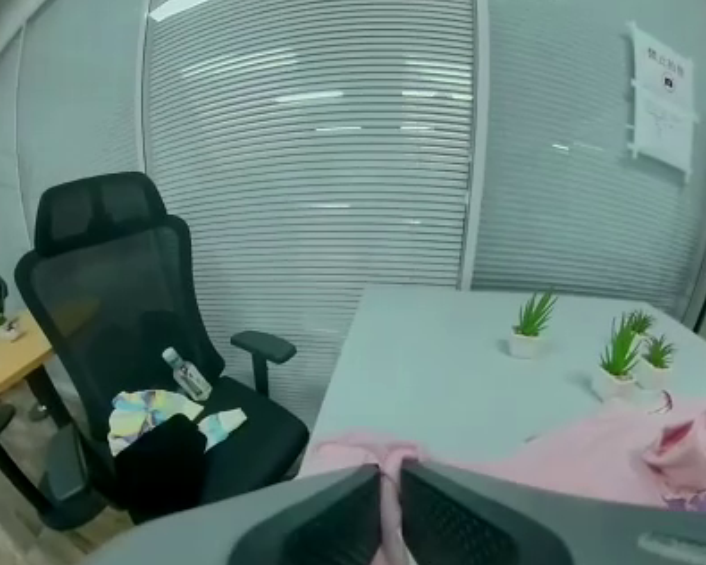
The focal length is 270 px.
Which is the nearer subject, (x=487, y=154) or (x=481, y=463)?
(x=481, y=463)

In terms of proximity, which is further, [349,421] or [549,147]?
[549,147]

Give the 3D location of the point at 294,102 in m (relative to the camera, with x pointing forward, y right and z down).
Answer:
(0.733, -0.174, -0.520)

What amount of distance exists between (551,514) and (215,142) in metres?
1.026

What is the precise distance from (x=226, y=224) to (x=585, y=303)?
1152 millimetres

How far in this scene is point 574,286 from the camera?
2.478ft

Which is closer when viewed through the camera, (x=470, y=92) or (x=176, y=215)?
(x=470, y=92)

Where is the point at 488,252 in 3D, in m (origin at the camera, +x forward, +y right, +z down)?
(0.780, 0.415, -0.102)

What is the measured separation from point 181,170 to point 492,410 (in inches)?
42.50

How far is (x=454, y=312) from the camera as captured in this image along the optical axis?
60.9cm

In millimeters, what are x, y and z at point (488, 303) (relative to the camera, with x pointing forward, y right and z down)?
(658, 357, 46)

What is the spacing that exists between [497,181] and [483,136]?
0.133 m

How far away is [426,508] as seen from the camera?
0.250 feet

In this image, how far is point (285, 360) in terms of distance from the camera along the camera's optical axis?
0.684m

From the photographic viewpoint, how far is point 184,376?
0.757m

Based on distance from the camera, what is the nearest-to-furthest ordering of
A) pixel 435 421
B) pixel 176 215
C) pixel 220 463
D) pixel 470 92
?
pixel 435 421
pixel 220 463
pixel 470 92
pixel 176 215

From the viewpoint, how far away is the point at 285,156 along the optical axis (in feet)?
2.569

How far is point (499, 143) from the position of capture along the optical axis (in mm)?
689

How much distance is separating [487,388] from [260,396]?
703 millimetres

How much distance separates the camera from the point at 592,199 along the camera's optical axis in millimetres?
673

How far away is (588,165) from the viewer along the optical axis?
649 millimetres

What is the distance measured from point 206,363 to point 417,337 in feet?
2.405

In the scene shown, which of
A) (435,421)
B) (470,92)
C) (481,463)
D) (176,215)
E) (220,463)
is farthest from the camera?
(176,215)
